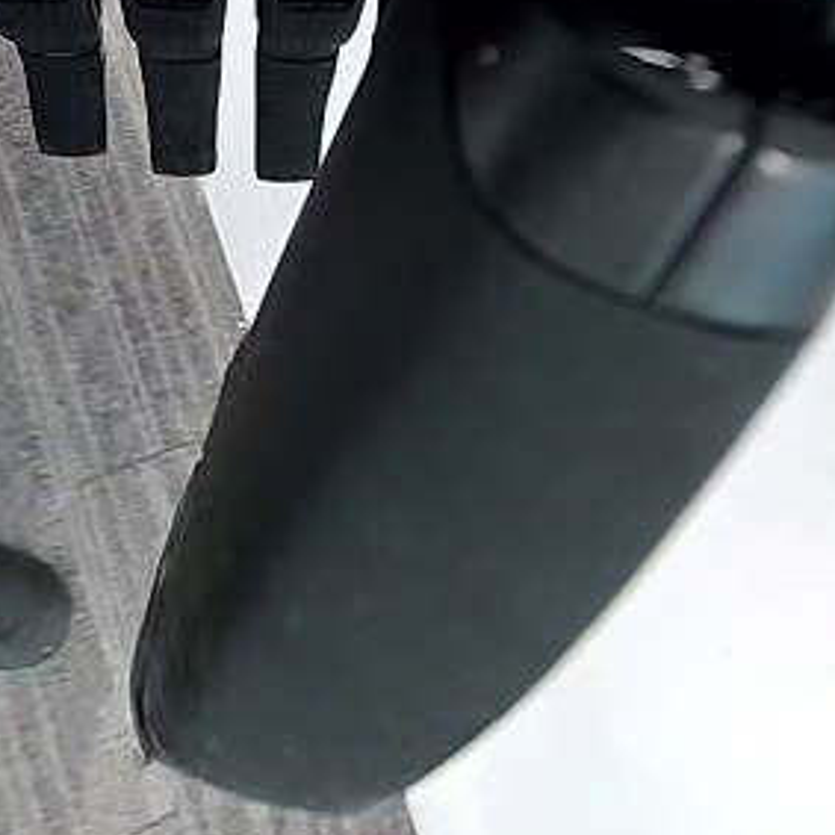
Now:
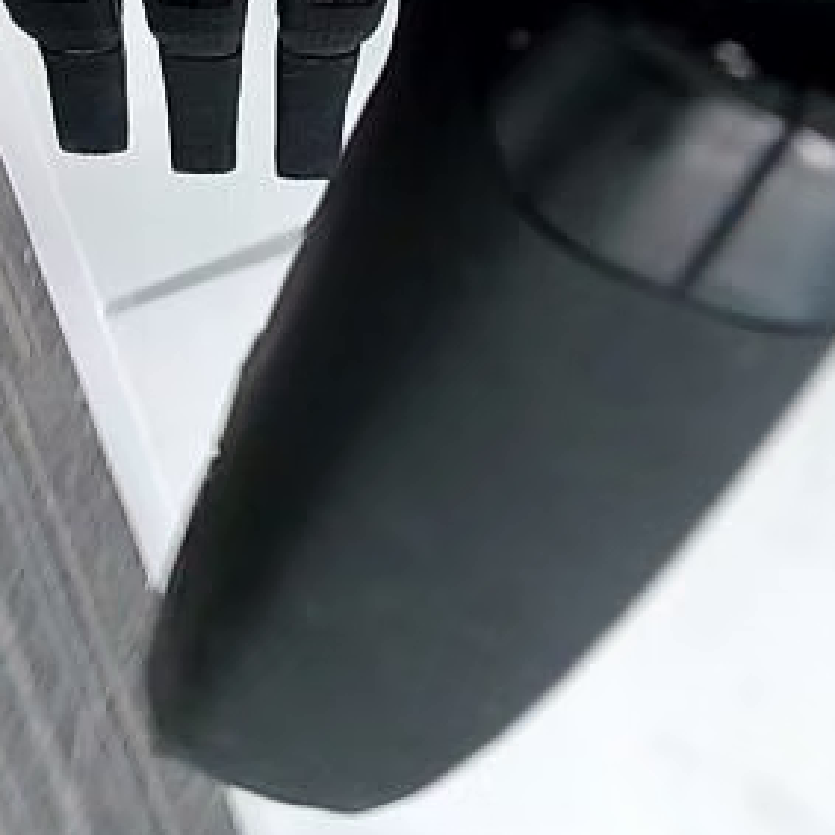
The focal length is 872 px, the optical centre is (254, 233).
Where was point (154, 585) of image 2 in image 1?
hidden
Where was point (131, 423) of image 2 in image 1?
hidden
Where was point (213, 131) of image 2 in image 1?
moved
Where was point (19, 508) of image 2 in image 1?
hidden
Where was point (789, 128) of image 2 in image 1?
on the gripper
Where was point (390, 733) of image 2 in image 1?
on the gripper
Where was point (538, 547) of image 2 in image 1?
on the gripper
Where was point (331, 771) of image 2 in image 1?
on the gripper
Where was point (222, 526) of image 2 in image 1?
on the gripper
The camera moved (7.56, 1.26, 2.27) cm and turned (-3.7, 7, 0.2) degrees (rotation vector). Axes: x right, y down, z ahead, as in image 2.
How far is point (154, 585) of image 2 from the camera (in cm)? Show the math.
In image 1: hidden, so can't triangulate
Depth ≈ 62.1 cm
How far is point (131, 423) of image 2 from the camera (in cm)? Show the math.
In image 1: hidden, so can't triangulate
Depth ≈ 55.3 cm
